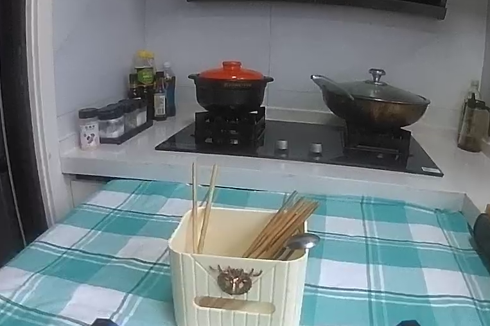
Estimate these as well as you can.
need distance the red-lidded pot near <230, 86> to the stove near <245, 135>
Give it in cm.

around 14.8 cm

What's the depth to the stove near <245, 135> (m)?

around 1.112 m

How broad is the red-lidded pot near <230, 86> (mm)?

around 204 mm

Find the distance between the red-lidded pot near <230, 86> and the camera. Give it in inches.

around 41.4 in

